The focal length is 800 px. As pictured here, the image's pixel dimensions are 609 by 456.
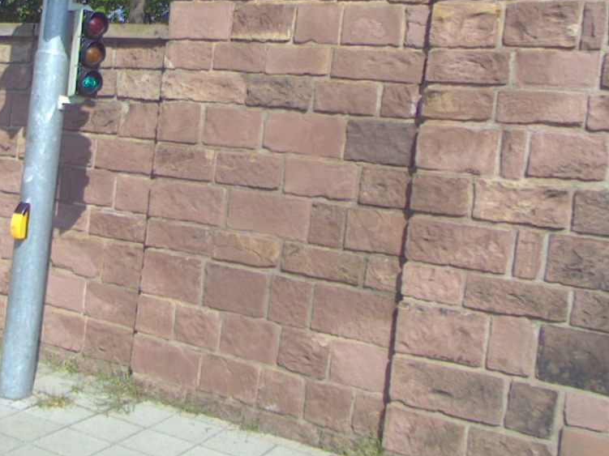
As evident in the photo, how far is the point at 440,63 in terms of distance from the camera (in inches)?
158

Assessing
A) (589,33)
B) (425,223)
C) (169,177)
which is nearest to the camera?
(589,33)

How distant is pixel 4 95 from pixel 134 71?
1.05 m

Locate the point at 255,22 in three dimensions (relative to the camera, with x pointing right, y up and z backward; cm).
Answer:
(-26, 109, -440)

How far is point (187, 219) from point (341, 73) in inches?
45.8

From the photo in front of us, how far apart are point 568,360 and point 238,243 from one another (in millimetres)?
1647

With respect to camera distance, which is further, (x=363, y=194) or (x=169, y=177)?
(x=169, y=177)

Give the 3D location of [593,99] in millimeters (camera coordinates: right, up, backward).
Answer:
(1226, 551, -3808)

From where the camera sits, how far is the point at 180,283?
15.0 feet

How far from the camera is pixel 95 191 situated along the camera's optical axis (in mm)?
4836

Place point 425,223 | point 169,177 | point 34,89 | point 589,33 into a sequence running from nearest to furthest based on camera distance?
point 589,33, point 425,223, point 169,177, point 34,89

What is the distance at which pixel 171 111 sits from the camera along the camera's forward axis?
15.0ft

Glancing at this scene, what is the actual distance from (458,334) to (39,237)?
215 cm

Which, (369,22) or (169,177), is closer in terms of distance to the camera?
(369,22)

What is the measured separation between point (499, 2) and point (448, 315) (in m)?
1.43

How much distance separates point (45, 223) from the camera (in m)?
4.17

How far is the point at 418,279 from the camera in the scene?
4.08 m

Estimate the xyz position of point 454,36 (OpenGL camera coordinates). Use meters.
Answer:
(0.70, 0.88, -4.00)

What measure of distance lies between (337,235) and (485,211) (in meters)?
0.73

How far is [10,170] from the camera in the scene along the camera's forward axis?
199 inches

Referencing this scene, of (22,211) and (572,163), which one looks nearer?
(572,163)

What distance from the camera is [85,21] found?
402 cm

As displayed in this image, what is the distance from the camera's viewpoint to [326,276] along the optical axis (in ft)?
14.0
